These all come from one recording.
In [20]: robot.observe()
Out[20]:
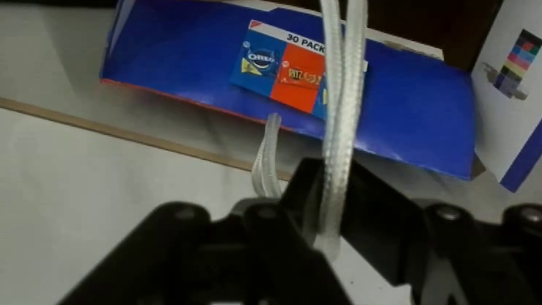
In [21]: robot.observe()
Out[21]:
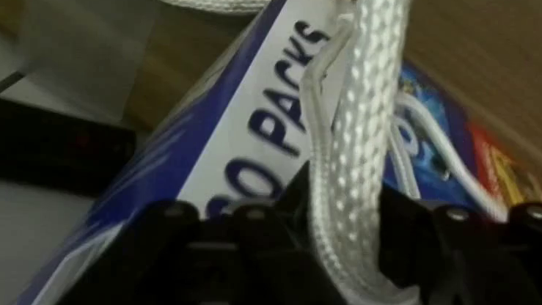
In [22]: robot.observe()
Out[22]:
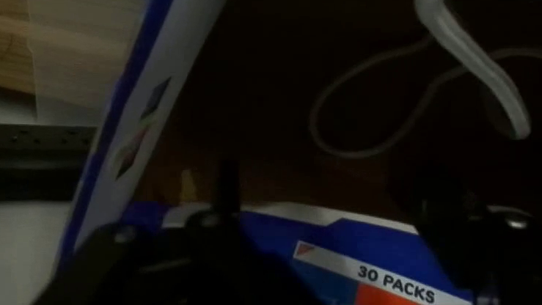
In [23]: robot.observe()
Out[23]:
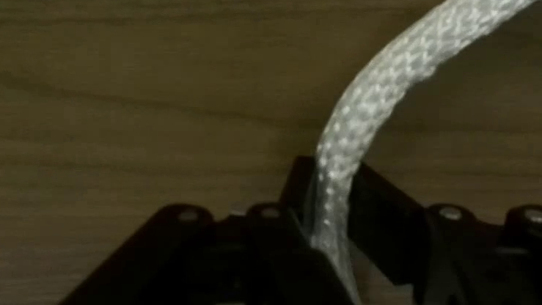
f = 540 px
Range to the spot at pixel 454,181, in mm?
196
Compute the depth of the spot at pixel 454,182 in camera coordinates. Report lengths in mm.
197
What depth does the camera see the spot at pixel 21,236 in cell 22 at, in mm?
280
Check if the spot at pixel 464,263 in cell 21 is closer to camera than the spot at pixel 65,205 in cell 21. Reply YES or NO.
YES
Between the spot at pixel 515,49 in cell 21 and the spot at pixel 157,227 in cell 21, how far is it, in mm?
277
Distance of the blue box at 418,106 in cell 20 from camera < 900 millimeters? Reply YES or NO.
YES
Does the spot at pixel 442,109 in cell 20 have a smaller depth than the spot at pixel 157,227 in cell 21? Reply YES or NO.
NO
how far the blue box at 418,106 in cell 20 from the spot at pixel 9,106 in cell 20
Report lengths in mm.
258
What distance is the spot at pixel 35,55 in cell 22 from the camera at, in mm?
386
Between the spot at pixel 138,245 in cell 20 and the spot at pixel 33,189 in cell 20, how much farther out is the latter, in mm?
159
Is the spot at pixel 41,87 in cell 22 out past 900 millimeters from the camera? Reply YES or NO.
NO
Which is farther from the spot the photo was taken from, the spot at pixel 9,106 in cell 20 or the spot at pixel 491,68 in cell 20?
spot at pixel 491,68 in cell 20
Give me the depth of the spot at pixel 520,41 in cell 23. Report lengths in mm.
177
